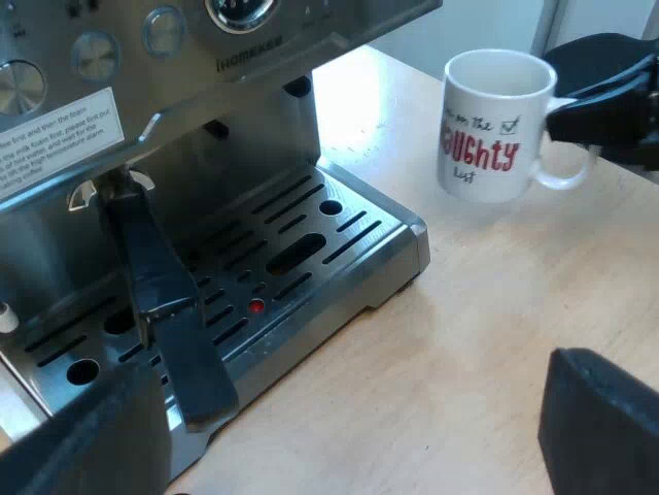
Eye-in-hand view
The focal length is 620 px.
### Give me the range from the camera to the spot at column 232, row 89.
0.282 m or so.

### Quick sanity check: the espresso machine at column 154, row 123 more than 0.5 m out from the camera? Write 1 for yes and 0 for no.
0

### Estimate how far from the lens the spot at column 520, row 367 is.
The spot at column 520, row 367 sits about 0.472 m away.

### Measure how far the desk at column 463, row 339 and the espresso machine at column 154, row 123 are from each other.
~0.310 m

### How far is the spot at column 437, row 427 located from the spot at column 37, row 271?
Best guess: 0.279 m.

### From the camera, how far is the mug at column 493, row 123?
It's 0.451 m away.

